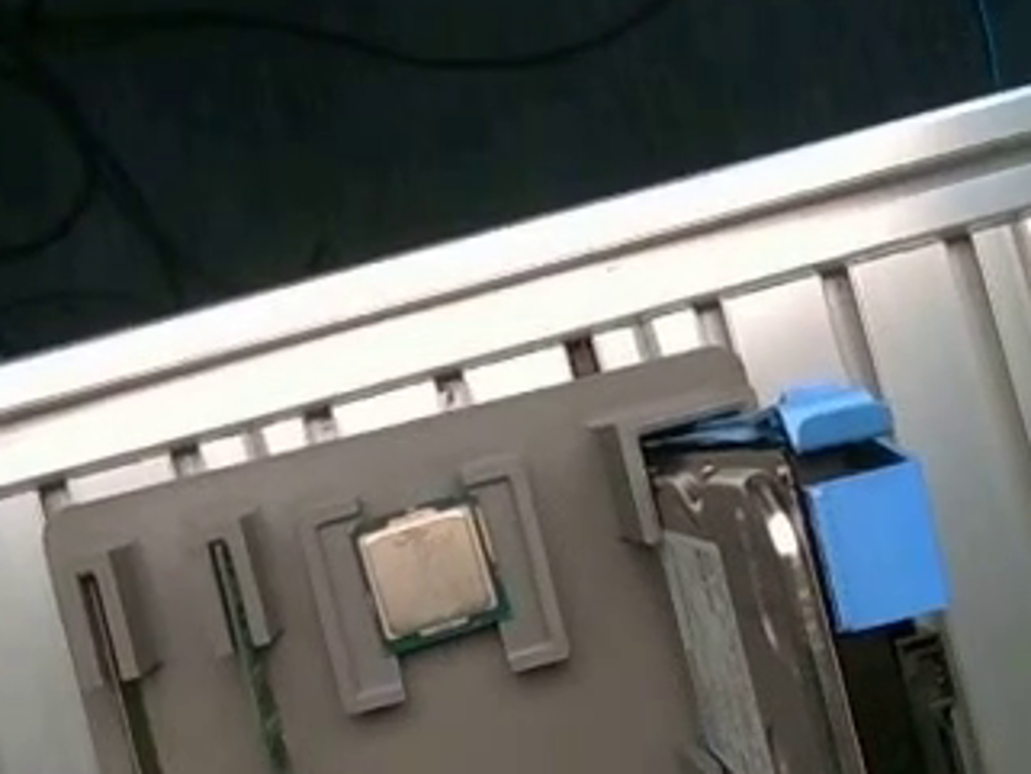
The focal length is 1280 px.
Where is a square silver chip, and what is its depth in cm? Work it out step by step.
Location: (431, 576)
Edge pixels: (412, 513), (447, 633)
Span in pixels = √((447 − 412)² + (633 − 513)²) = 125 px
Actual span ≈ 3.5 cm
Distance from the camera = focal length × actual span / span in pixels = 1280 × 3.5 / 125 = 35.8 cm
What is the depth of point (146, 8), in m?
1.189
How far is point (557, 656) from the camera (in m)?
0.354
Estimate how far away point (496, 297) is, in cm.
37.7
